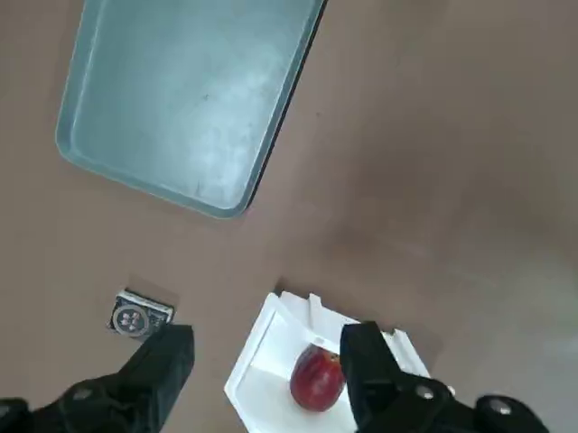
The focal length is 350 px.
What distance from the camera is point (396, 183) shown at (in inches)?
17.70

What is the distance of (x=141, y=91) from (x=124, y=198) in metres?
0.136

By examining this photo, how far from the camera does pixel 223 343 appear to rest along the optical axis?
1.638ft

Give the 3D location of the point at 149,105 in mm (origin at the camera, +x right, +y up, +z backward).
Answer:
(-175, 141, -428)

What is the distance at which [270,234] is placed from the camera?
46.4 cm

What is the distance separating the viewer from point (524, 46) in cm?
41.4

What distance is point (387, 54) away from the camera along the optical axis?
1.365 feet

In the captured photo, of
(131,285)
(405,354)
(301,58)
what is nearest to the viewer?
(301,58)

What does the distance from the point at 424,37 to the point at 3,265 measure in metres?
0.623

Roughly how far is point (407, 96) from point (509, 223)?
21.7 cm

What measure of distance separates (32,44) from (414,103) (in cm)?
46.4

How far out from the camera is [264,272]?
0.476 metres

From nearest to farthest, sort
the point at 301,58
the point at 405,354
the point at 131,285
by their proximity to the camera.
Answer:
the point at 301,58, the point at 405,354, the point at 131,285

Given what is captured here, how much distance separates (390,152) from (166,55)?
29.7cm

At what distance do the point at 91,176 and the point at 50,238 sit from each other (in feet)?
0.350

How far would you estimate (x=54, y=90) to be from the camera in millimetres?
425

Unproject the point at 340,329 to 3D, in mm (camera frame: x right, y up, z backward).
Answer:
(60, -136, -433)

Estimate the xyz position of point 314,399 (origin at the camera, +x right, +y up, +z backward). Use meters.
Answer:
(0.030, -0.232, -0.450)

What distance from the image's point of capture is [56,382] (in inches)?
20.19

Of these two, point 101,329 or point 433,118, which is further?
point 101,329

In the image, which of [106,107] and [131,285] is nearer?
[106,107]

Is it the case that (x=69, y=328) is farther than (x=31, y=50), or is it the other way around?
(x=69, y=328)

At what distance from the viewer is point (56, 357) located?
0.504 meters
